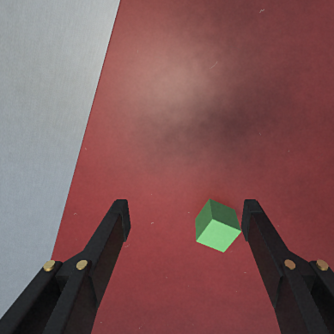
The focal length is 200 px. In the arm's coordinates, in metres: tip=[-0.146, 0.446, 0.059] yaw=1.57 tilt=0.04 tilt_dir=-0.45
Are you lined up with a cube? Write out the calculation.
Cube: at (216, 226)
Going straight down, the gripper lands at: (187, 144)
Error right in the image ~ 0.042 m
Error up in the image ~ -0.103 m
Image right, in the arm's axes = (cos(yaw), sin(yaw)) = (cos(1.57), sin(1.57)) = (0.001, 1.000)
Image up, in the arm's axes = (-sin(yaw), cos(yaw)) = (-1.000, 0.001)
Move = error right * image right + error up * image up = 0.042 * (0.001, 1.000) + (-0.103) * (-1.000, 0.001) = (0.103, 0.042) m
New position = tip + move = (-0.146, 0.446) + (0.103, 0.042) = (-0.043, 0.488) m
Distance to move = sqrt(0.103**2 + 0.042**2) = 0.111 m
Lined up (within 0.02 m)? 0.111 >= 0.02, so no
